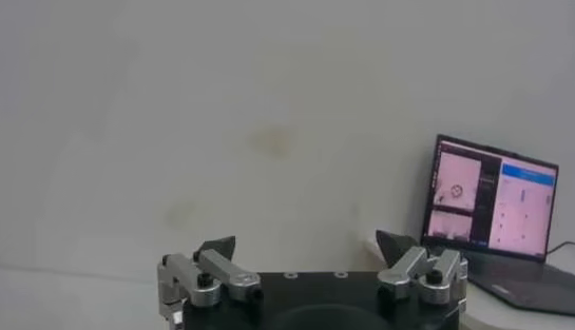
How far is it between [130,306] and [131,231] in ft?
0.46

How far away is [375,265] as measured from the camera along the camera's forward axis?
29.81 inches

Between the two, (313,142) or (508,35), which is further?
(508,35)

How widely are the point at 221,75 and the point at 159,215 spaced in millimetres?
292

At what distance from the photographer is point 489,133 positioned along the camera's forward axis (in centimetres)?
82.4

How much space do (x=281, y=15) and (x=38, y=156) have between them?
1.690 ft

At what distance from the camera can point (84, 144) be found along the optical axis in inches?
24.66

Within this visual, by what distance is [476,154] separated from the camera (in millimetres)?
768

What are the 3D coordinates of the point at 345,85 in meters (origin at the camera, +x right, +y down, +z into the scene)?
(0.122, -0.166, 0.725)

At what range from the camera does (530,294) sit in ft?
1.80

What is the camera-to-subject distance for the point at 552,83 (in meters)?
0.85

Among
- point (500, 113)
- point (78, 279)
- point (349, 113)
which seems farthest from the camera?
point (500, 113)

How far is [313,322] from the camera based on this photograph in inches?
5.20

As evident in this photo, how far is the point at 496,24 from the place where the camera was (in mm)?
794

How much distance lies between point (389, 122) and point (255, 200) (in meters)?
0.34

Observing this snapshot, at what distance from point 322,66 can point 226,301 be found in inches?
24.62

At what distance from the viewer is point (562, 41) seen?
33.32 inches

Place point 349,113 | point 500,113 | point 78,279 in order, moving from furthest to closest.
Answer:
point 500,113, point 349,113, point 78,279

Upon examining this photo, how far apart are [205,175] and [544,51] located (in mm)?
864

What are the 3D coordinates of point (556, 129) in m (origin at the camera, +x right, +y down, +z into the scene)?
(0.691, -0.092, 0.873)

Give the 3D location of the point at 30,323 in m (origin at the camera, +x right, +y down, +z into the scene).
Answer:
(-0.356, 0.219, 0.484)

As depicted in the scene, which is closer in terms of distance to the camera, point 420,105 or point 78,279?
point 78,279

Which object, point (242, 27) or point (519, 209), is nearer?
point (242, 27)
